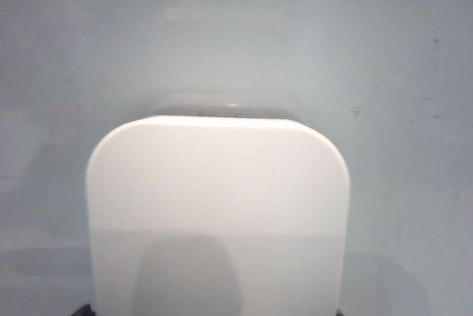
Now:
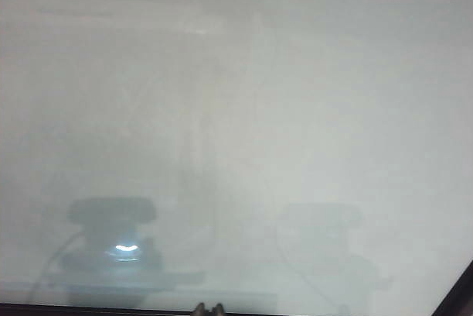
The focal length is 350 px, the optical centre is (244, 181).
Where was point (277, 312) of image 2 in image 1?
out of view
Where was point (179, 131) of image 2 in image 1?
out of view
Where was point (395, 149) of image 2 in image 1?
out of view
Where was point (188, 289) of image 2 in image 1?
out of view
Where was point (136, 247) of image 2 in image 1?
out of view
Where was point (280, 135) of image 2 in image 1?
out of view
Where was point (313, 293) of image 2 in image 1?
out of view
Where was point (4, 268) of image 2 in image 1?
out of view
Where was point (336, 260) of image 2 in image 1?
out of view
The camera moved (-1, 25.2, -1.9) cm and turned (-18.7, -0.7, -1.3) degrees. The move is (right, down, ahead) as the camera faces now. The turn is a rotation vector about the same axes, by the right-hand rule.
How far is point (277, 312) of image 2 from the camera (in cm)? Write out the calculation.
In image 1: out of view, so can't triangulate
Estimated depth ≈ 50.9 cm
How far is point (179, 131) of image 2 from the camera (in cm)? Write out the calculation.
In image 1: out of view, so can't triangulate
Estimated depth ≈ 31.9 cm
